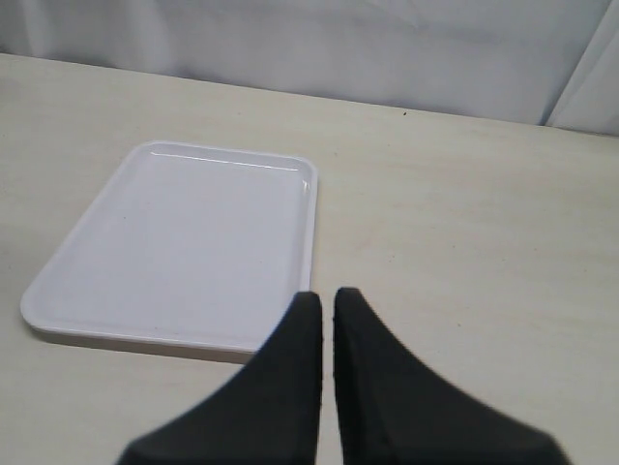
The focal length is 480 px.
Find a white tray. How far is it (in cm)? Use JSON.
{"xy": [188, 254], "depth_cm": 38.9}
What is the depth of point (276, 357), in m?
0.08
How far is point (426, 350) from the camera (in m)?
0.33
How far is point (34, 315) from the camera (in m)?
0.32
